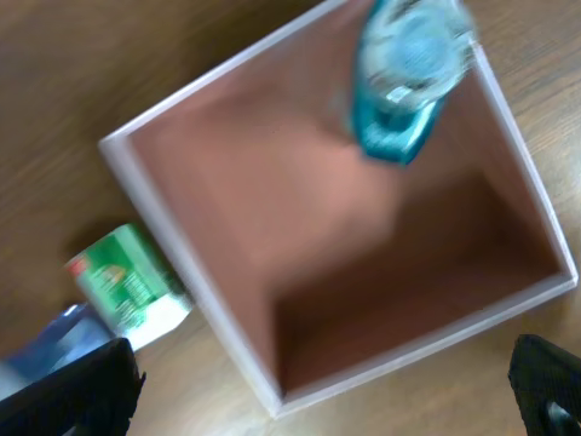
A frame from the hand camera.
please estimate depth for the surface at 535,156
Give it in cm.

~26.9 centimeters

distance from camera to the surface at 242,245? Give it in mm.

~320 millimeters

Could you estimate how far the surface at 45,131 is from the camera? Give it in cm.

~32.8 centimeters

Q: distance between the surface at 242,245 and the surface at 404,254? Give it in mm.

~129 millimeters

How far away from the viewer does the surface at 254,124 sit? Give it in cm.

~29.6 centimeters

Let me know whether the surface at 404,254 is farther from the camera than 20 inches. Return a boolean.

False

